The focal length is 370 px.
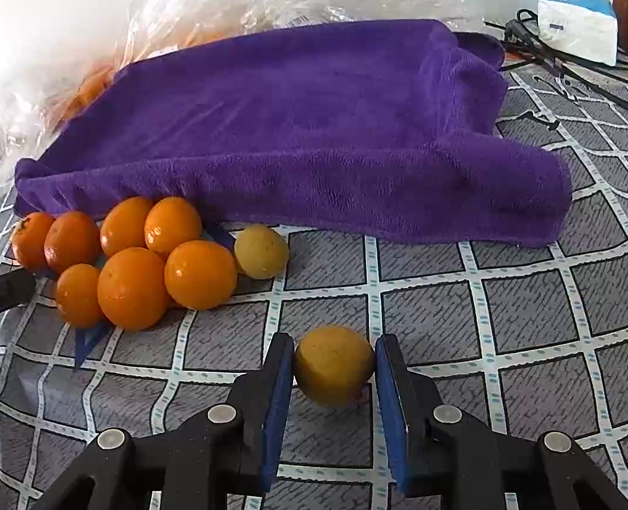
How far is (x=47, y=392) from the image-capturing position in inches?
5.79

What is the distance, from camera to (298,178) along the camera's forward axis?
16.6 cm

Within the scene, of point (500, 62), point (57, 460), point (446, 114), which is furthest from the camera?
point (500, 62)

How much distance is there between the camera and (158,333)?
161 mm

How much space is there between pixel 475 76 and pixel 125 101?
32.7 centimetres

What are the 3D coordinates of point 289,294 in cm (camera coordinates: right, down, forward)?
(-1.1, 1.8, 16.1)

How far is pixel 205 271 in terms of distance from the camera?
151mm

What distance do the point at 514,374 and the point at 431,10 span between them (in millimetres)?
378

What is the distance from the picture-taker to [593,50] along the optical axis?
247 mm

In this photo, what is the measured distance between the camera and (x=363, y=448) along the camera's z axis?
114 mm

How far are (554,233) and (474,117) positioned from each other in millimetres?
74

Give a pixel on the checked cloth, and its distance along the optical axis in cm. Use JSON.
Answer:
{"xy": [536, 323], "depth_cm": 12.4}

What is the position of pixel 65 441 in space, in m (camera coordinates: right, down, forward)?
(-0.120, 0.089, 0.130)

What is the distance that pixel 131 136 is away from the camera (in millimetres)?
289

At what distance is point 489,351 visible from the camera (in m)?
0.124

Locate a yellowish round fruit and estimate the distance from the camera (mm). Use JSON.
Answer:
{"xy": [335, 365], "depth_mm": 108}

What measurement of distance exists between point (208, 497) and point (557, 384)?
0.121 meters

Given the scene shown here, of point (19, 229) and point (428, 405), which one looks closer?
point (428, 405)
